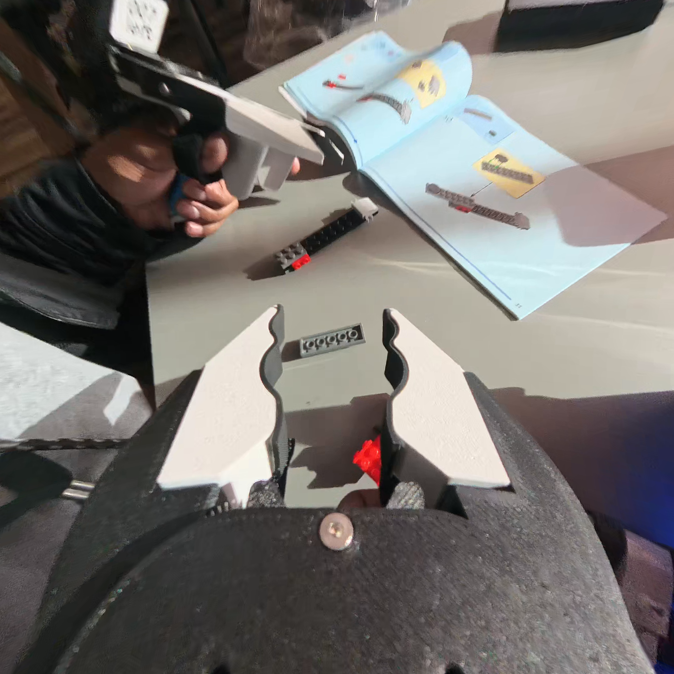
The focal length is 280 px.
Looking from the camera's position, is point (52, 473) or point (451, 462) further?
point (52, 473)

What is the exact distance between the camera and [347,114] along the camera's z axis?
0.853 feet

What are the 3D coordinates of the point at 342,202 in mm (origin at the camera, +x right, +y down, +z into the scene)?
(5, -124, 259)

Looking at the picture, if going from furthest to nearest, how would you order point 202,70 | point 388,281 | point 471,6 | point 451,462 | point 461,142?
point 202,70, point 471,6, point 461,142, point 388,281, point 451,462

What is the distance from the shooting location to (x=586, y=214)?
207mm

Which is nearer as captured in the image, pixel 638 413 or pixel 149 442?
pixel 149 442

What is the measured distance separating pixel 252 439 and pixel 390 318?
0.257 feet

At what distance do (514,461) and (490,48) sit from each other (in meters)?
0.412

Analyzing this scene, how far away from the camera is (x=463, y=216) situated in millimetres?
227

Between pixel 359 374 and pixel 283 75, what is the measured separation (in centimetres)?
39.0

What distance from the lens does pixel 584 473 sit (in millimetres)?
154

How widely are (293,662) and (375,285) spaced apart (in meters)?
0.206

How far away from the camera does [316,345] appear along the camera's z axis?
21.3cm

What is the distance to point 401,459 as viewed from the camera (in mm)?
71

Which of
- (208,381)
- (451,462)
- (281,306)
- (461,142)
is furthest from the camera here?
(461,142)

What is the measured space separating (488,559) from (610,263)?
232mm

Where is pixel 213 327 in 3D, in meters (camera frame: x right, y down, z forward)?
(-0.104, -0.008, 0.239)

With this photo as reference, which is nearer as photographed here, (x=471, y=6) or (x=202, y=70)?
(x=471, y=6)

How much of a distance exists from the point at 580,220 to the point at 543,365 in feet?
0.383

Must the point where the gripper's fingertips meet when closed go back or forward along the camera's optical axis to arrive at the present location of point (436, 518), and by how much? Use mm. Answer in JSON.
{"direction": "back", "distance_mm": 100}

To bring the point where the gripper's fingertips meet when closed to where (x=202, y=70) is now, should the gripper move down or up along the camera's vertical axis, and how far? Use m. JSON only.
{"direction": "up", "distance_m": 1.832}

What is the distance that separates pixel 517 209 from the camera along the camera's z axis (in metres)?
0.219

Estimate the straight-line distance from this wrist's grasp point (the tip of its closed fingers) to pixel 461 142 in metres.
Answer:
0.217

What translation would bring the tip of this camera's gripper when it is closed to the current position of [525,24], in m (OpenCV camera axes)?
(0.185, -0.290, 0.123)

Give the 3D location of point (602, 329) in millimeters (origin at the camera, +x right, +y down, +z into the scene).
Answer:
(167, -5, 178)

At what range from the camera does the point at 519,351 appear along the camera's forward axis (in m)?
0.183

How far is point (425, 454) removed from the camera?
0.068 meters
